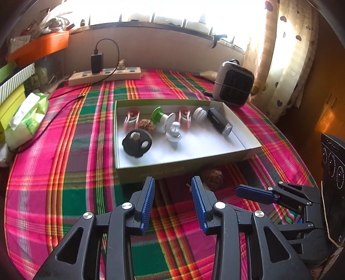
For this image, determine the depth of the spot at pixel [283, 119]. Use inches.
30.4 in
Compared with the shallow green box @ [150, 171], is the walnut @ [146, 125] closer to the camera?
no
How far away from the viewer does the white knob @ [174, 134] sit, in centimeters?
20.7 cm
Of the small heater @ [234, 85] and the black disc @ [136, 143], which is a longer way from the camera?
the small heater
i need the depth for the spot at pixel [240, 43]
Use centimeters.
50.5 cm
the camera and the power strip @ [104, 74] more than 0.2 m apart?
yes
